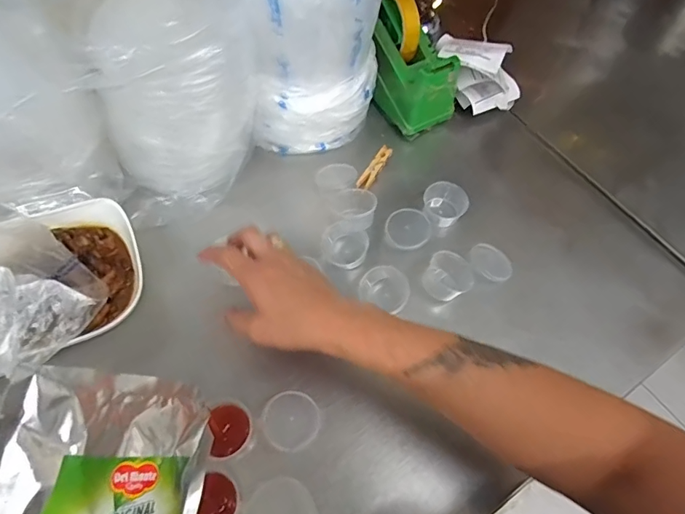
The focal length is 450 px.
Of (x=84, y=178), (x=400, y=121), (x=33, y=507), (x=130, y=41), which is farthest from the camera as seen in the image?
(x=400, y=121)

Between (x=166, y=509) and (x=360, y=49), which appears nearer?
(x=166, y=509)

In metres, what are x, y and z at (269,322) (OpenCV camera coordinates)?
(-0.056, 0.050, 0.347)

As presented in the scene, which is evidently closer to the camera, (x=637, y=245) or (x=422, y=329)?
(x=422, y=329)

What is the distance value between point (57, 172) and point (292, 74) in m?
0.247

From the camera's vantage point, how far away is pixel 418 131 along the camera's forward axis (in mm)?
600

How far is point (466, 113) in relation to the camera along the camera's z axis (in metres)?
0.625

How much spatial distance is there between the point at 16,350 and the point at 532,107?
1.077 metres

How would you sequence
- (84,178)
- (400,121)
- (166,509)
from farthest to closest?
(400,121), (84,178), (166,509)

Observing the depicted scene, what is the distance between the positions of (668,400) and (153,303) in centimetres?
172.6

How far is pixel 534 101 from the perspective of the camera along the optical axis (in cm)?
105.6

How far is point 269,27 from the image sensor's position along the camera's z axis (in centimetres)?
44.0

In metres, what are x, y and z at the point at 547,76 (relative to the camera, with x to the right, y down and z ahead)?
(0.445, -0.393, 0.984)

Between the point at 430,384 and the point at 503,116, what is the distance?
444mm

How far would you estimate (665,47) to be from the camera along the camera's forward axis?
2.795 ft

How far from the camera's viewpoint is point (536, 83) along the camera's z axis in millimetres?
1014

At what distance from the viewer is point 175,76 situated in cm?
37.4

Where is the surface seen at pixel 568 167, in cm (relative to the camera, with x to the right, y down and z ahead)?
(30.1, -11.9, 60.2)

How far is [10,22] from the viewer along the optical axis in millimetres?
373

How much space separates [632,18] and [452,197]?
2.229 feet

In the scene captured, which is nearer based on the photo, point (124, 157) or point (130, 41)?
point (130, 41)

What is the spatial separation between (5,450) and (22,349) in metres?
0.170

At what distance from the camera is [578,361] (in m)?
0.475
